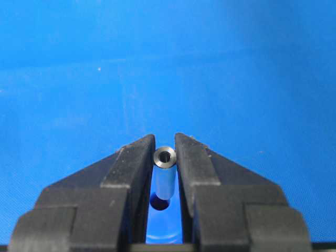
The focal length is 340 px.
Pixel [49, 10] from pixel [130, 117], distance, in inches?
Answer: 6.4 in
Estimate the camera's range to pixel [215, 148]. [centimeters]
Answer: 29.3 cm
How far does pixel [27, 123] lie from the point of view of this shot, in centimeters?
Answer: 29.7 cm
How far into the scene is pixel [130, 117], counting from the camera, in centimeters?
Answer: 30.5 cm
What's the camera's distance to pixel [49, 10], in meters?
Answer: 0.368 m
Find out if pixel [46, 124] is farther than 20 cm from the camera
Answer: Yes
